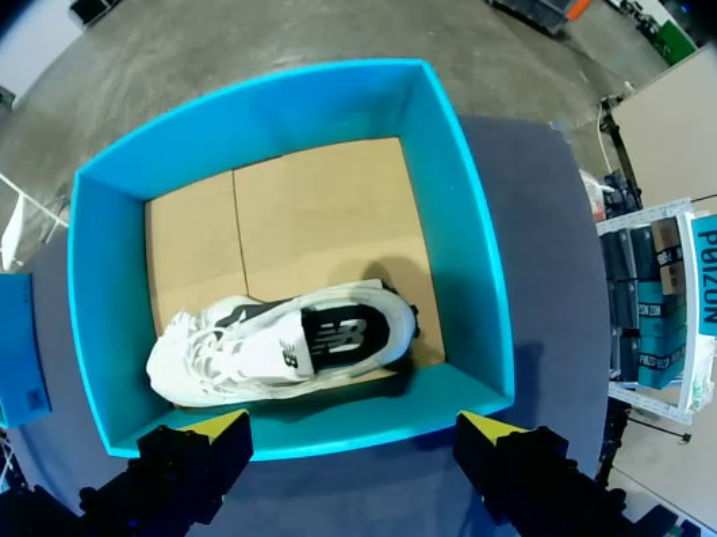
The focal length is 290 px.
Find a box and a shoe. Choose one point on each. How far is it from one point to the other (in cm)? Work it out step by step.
Box: at (291, 111), depth ≈ 22.4 cm
Shoe: at (246, 351), depth ≈ 22.7 cm
Gap in the image plane ≈ 23.1 cm
Depth gap = 22.7 - 22.4 = 0.3 cm
Total distance = √(gap in the image plane² + depth gap²) = √(23.1² + 0.3²) = 23.1 cm
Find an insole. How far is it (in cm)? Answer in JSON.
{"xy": [342, 334], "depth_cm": 27.1}
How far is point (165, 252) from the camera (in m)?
0.304
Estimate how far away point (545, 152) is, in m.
0.322
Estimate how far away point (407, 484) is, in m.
0.326
